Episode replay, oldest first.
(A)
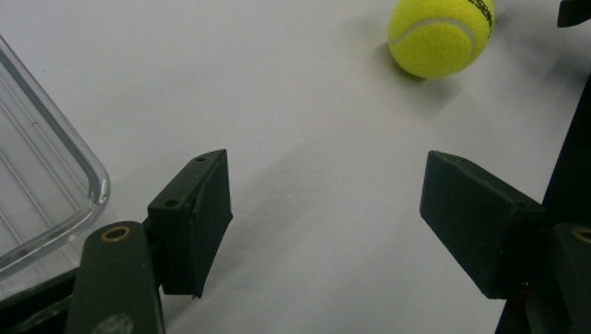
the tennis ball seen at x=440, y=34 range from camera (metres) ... 0.19
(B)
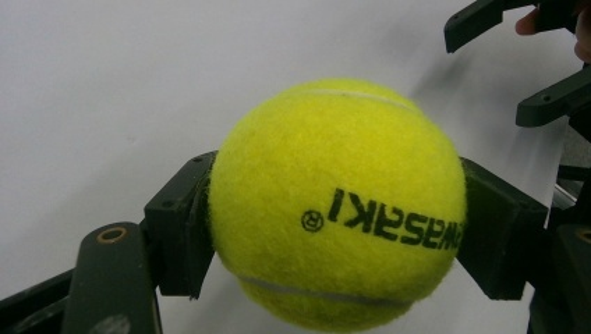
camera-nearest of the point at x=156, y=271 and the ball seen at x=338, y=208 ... ball seen at x=338, y=208
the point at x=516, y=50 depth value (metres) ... 0.30
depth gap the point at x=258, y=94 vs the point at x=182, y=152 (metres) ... 0.03
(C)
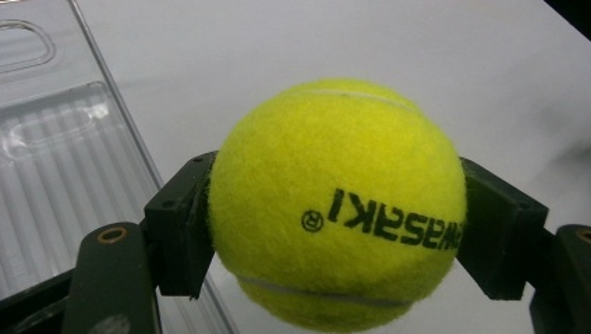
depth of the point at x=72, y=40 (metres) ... 0.24
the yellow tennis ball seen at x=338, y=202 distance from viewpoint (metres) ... 0.05
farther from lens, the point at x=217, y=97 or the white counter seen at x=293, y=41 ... white counter seen at x=293, y=41
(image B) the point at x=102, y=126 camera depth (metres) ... 0.16
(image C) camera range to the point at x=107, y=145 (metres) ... 0.22
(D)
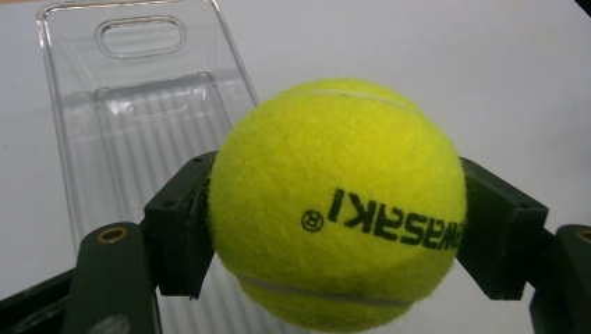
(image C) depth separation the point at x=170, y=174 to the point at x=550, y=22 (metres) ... 0.20
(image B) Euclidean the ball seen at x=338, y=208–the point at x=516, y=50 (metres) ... 0.35
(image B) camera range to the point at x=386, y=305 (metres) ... 0.05
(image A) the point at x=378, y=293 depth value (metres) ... 0.15
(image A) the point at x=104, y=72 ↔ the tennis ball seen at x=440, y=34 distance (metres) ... 0.19
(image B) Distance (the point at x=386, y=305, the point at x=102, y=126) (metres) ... 0.17
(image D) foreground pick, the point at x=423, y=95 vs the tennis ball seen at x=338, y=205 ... tennis ball seen at x=338, y=205
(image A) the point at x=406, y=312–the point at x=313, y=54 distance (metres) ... 0.17
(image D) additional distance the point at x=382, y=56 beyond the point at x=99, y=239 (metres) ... 0.26
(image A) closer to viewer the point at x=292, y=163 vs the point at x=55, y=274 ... point at x=55, y=274
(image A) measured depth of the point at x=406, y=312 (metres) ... 0.15
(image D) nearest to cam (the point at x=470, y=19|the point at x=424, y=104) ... point at x=424, y=104
